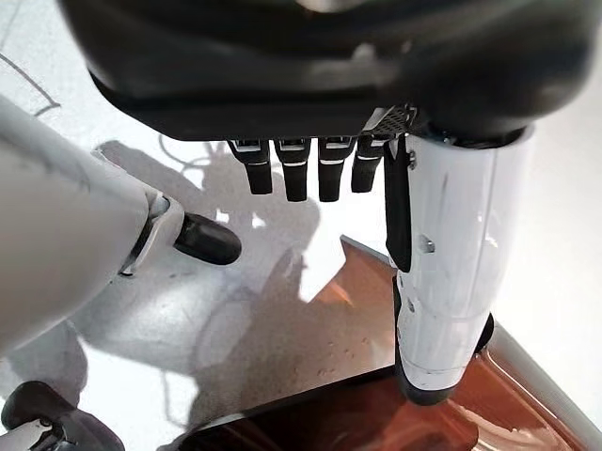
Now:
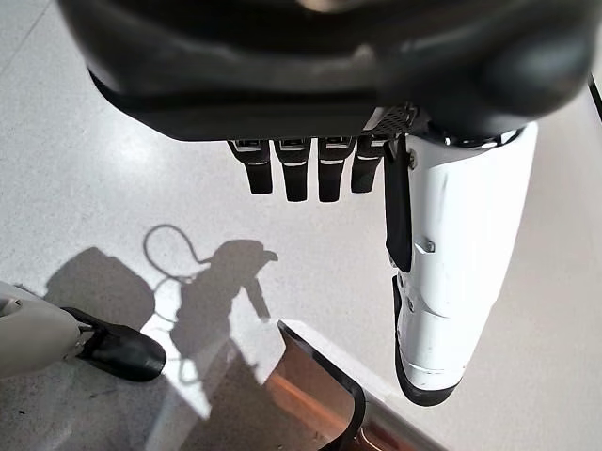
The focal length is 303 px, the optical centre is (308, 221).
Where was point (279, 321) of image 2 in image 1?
[342, 235]
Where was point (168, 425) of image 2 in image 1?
[237, 310]
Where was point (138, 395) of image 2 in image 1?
[211, 281]
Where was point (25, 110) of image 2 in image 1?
out of view
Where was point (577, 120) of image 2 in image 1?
out of view
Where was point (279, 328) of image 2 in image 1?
[342, 241]
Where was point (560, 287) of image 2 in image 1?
out of view
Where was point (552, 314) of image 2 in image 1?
out of view
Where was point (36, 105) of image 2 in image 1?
out of view
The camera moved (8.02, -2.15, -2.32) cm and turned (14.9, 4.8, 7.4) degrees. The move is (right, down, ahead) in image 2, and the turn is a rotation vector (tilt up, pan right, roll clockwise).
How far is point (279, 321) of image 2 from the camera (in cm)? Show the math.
In image 1: (342, 235)
Lens distortion: small
Corrected for the turn = (342, 235) rotated by (-14.9, -4.8, -7.4) degrees = (324, 313)
Shift in x = 324 - 279 = 45 px
Pixels from centre = 324 - 308 = 16 px
Depth = (focal length × move right - pixels from centre × move ahead) / shift = (303 × 8.02 - 16 × (-2.32)) / 45 = (2430.06 - (-37.12)) / 45 = 2467.18 / 45 = 54.8 cm
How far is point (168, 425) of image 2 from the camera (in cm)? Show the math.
In image 1: (237, 310)
Lens distortion: small
Corrected for the turn = (237, 310) rotated by (-14.9, -4.8, -7.4) degrees = (218, 420)
Shift in x = 218 - 168 = 50 px
Pixels from centre = 218 - 308 = -90 px
Depth = (focal length × move right - pixels from centre × move ahead) / shift = (303 × 8.02 - (-90) × (-2.32)) / 50 = (2430.06 - 208.8) / 50 = 2221.26 / 50 = 44.4 cm
